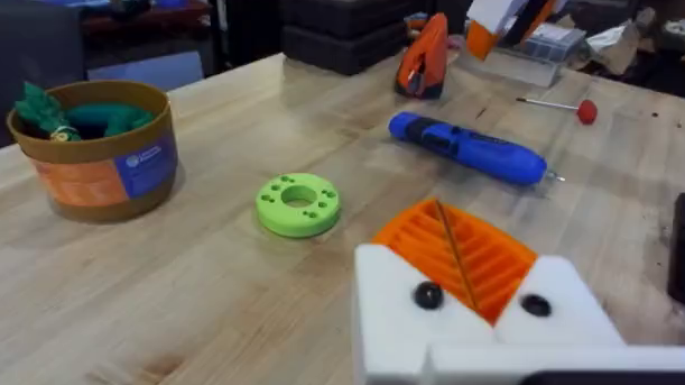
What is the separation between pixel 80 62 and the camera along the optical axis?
3.289 feet

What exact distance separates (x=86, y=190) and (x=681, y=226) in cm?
60.6

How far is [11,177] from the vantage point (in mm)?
455

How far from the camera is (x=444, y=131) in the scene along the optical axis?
0.532 meters

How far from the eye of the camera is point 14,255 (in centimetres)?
36.6

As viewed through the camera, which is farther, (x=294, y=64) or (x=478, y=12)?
(x=294, y=64)

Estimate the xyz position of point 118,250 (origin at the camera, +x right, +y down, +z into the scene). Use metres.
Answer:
(-0.210, 0.055, 0.379)

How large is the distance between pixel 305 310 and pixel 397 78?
0.483 meters

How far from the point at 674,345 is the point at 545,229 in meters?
0.147

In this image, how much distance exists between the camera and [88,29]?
125.5 centimetres

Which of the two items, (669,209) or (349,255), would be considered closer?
(349,255)

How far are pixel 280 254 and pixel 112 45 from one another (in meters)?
1.507

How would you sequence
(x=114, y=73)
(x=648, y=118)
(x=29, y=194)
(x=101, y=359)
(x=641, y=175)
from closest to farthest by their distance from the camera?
(x=101, y=359) → (x=29, y=194) → (x=641, y=175) → (x=648, y=118) → (x=114, y=73)

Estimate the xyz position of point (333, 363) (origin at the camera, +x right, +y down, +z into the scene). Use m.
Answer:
(-0.007, 0.128, 0.304)

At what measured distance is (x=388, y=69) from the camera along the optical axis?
2.630 ft

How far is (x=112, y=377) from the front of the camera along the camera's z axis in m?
0.283

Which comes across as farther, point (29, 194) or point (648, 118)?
point (648, 118)

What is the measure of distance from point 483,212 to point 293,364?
0.897 ft

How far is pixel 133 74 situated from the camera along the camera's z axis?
1.405m

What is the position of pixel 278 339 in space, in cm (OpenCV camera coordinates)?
(-5.0, 11.5, 31.6)

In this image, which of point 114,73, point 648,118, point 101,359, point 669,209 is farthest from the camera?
point 114,73

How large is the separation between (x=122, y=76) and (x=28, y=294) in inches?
48.83

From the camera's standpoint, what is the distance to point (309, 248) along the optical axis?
39.7 centimetres
